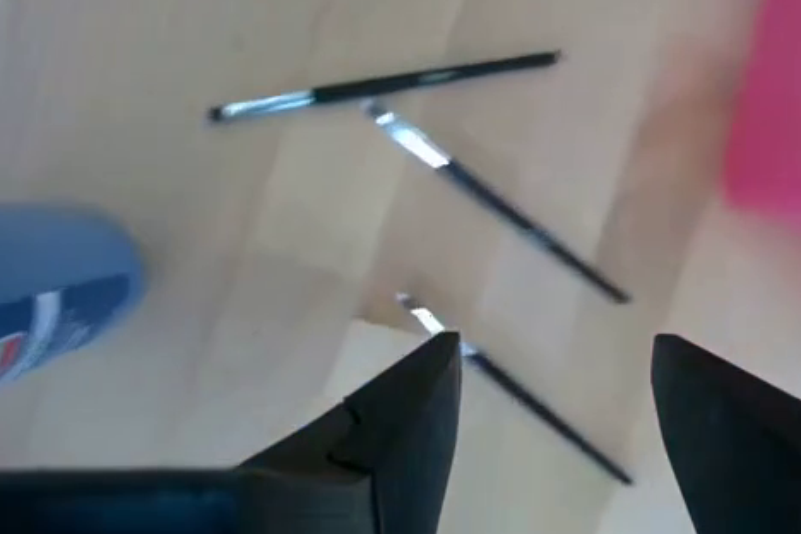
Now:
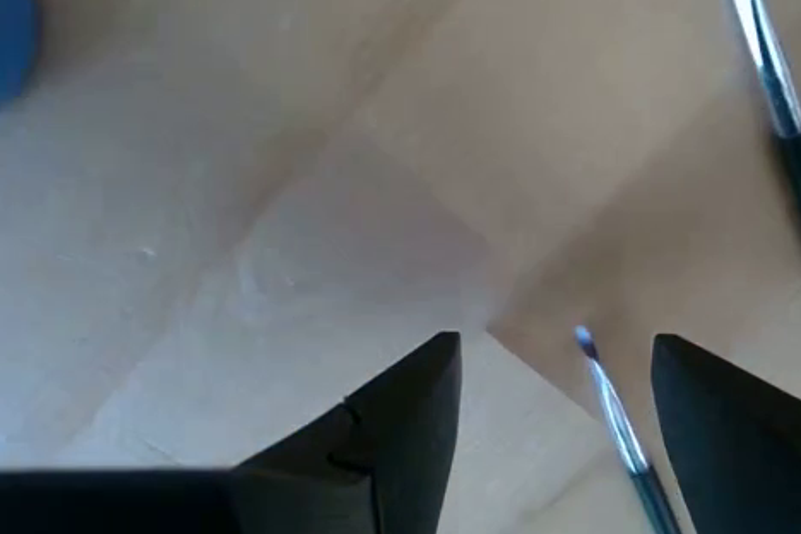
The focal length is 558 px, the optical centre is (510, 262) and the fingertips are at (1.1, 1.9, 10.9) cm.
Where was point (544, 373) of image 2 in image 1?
[392, 326]
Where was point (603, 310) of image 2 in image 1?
[410, 280]
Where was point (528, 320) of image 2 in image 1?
[371, 302]
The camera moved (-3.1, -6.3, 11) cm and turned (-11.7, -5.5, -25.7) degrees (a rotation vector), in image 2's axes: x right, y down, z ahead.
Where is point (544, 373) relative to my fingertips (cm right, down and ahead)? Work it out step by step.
In image 1: (392, 326)
Lens distortion: small
With the camera's turn undone = (392, 326) rotated by (11.7, 5.5, 25.7) degrees = (454, 170)
Disparity in y = 170 - 373 = -203 px
Pixels from centre = 170 - 262 = -92 px
Depth = (focal length · move down - pixels from centre · move ahead) / disparity = (558 · (-6.3) - (-92) · 11) / (-203) = (-3515.4 - (-1012)) / (-203) = -2503.4 / (-203) = 12.3 cm
Right of the camera = (x - centre x) · depth / focal length = (544 - 510) · 12.3 / 558 = 0.7 cm
Down from the camera = (y - centre y) · depth / focal length = (373 - 262) · 12.3 / 558 = 2.4 cm
From the fingertips = (right, down, depth) - fingertips = (0.7, 2.4, 12.3) - (1.1, 1.9, 10.9) = (-0.4, 0.5, 1.4) cm
Between the fingers? maybe
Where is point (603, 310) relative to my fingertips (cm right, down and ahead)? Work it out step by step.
In image 1: (410, 280)
Lens distortion: small
With the camera's turn undone = (410, 280) rotated by (11.7, 5.5, 25.7) degrees = (489, 135)
Disparity in y = 135 - 310 = -175 px
Pixels from centre = 135 - 262 = -127 px
Depth = (focal length · move down - pixels from centre · move ahead) / disparity = (558 · (-6.3) - (-127) · 11) / (-175) = (-3515.4 - (-1397)) / (-175) = -2118.4 / (-175) = 12.1 cm
Right of the camera = (x - centre x) · depth / focal length = (603 - 510) · 12.1 / 558 = 2.0 cm
Down from the camera = (y - centre y) · depth / focal length = (310 - 262) · 12.1 / 558 = 1.0 cm
From the fingertips = (right, down, depth) - fingertips = (2.0, 1.0, 12.1) - (1.1, 1.9, 10.9) = (0.9, -0.9, 1.2) cm
Between the fingers? maybe
